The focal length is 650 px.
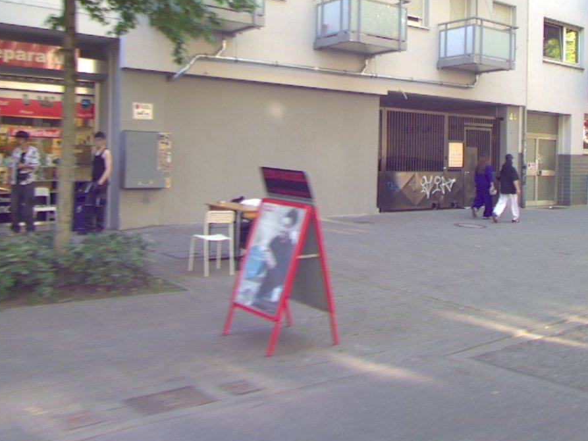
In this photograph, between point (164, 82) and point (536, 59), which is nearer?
point (164, 82)

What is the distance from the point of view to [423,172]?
17.3m

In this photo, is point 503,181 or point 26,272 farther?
point 503,181

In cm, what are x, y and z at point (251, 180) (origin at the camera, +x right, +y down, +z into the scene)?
(-91, -84, 1385)

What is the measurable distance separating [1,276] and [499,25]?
13868 millimetres

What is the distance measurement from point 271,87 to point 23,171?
5384mm

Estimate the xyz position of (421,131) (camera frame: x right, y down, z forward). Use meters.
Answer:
(4.45, -2.97, 22.66)

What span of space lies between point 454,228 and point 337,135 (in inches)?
139

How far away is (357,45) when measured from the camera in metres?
14.9

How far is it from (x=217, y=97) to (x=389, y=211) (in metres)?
5.36

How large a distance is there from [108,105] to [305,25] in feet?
15.2

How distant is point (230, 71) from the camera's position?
13.0 metres

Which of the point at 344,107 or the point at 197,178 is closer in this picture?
the point at 197,178

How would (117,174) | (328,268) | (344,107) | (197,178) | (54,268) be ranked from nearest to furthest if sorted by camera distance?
(54,268) → (328,268) → (117,174) → (197,178) → (344,107)

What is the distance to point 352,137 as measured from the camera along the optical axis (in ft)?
50.8

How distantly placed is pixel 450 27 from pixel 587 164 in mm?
8532

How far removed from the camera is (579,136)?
2157 cm

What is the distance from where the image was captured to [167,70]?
12.5 meters

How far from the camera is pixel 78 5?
6.99 m

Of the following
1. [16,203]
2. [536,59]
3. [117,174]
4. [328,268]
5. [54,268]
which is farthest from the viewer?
[536,59]

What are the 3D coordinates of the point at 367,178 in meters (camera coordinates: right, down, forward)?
(1.77, -0.98, 15.84)

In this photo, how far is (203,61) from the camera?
41.5ft

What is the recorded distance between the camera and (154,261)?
28.8ft
